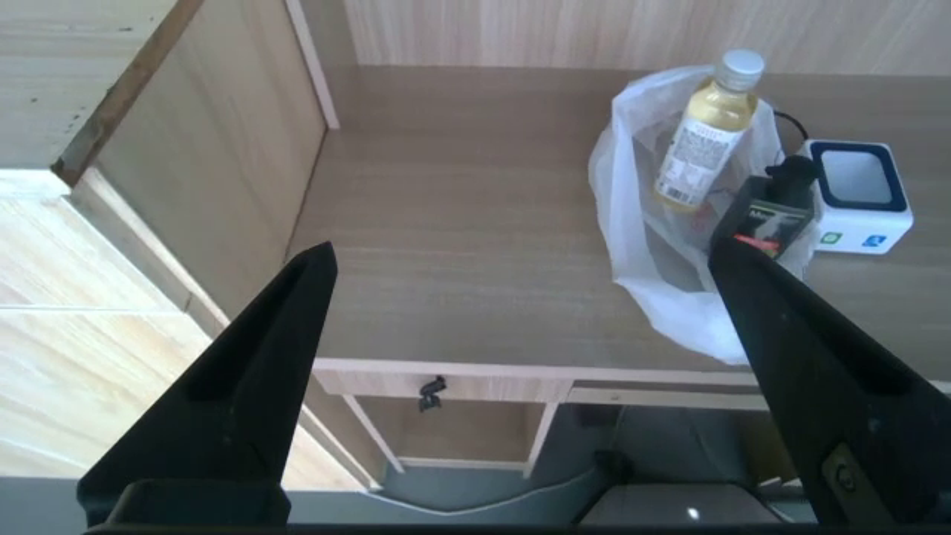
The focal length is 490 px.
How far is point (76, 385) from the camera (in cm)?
48.5
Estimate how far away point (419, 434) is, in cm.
99.3
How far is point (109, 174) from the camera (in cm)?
27.1
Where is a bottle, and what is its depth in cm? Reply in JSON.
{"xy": [721, 106], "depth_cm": 44.6}
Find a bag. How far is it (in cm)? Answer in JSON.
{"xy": [659, 238], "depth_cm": 51.6}
